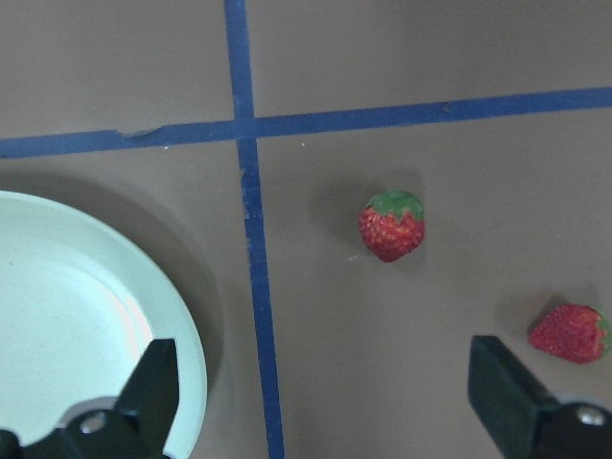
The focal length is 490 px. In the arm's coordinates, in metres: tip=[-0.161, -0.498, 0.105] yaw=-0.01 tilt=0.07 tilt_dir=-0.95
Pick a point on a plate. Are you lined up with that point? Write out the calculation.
Plate: at (39, 317)
Spot straight below the gripper: (304, 255)
Error right in the image: about -0.141 m
Error up in the image: about -0.028 m
Image right, in the arm's axes = (cos(yaw), sin(yaw)) = (cos(-0.01), sin(-0.01)) = (1.000, -0.010)
Image up, in the arm's axes = (-sin(yaw), cos(yaw)) = (0.010, 1.000)
Move = error right * image right + error up * image up = -0.141 * (1.000, -0.010) + (-0.028) * (0.010, 1.000) = (-0.141, -0.027) m
Goal = tip + move = (-0.161, -0.498) + (-0.141, -0.027) = (-0.302, -0.525) m
Distance to move = sqrt((-0.141)^2 + (-0.027)^2) = 0.144 m
Lined up (within 0.02 m)? 0.144 >= 0.02, so no
